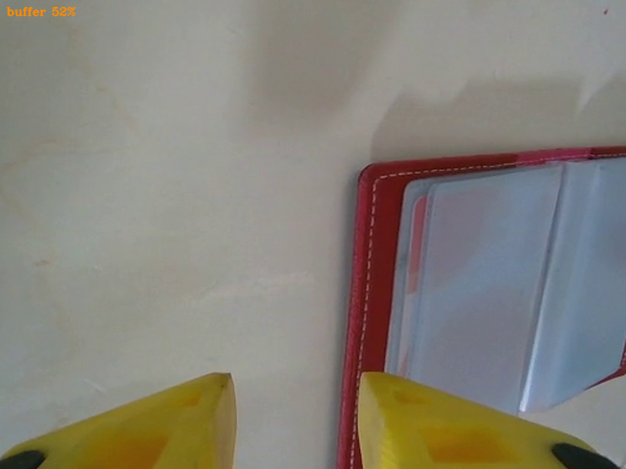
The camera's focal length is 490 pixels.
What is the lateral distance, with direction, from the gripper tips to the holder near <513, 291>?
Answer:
right 69 millimeters
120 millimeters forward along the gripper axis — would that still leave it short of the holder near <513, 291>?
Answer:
nope
